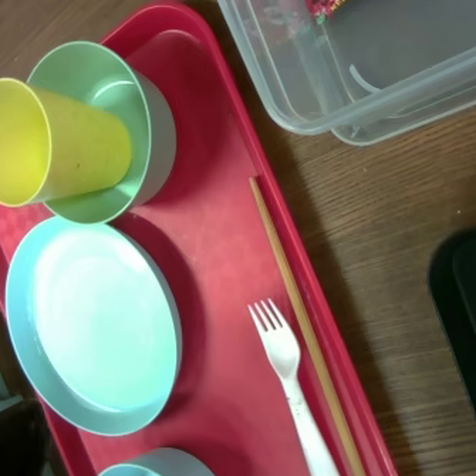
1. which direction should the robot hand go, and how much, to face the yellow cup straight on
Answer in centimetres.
The gripper is lined up with the yellow cup once it moves 12.6 cm left and 1.9 cm up.
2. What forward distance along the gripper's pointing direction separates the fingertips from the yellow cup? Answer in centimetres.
The forward offset of the yellow cup from the gripper's fingertips along the gripper's pointing direction is 19.2 cm.
